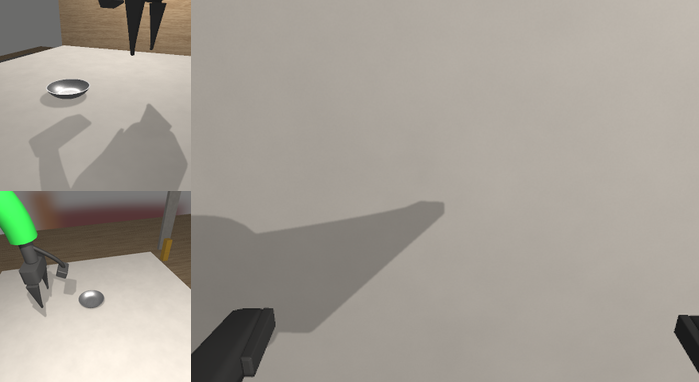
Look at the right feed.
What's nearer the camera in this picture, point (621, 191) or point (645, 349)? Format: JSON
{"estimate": "point (621, 191)"}
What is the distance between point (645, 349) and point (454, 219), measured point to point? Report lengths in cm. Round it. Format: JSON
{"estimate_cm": 12}
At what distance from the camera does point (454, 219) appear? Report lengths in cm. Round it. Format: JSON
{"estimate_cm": 24}
